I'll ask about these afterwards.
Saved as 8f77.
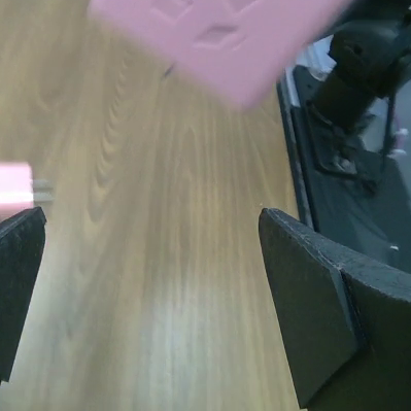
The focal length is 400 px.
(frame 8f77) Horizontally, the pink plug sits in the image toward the left.
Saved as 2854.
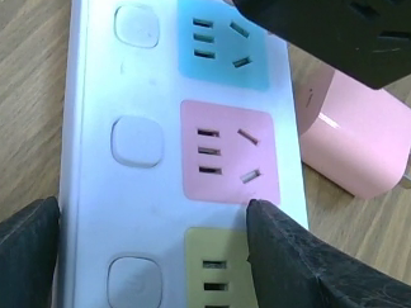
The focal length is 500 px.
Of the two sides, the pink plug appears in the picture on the right.
